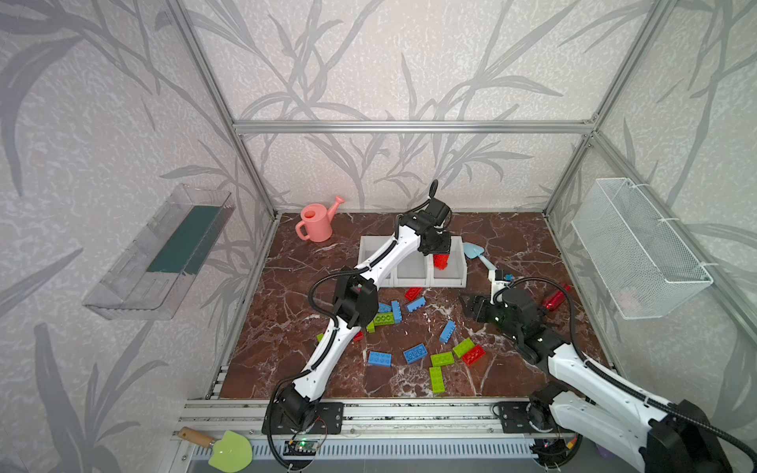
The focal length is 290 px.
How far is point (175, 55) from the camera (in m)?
0.744
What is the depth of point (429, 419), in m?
0.761
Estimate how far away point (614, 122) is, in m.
0.906
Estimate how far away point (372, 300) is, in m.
0.615
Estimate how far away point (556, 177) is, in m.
1.147
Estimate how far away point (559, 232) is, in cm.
121.1
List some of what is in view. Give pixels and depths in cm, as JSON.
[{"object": "blue lego right tilted", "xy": [450, 327], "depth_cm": 88.1}, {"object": "blue lego", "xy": [375, 358], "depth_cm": 83.5}, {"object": "red lego near bin", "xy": [412, 294], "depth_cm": 96.0}, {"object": "blue lego", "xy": [421, 302], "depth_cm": 93.6}, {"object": "blue lego", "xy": [412, 354], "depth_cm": 83.7}, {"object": "green lego", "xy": [444, 359], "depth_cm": 84.0}]
